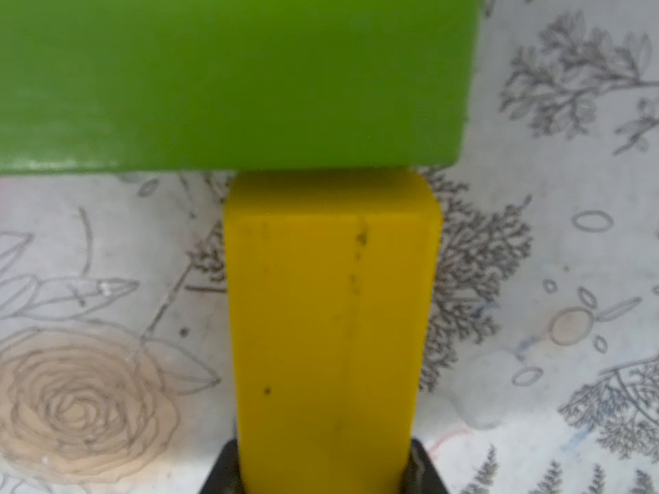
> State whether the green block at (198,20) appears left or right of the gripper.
Left
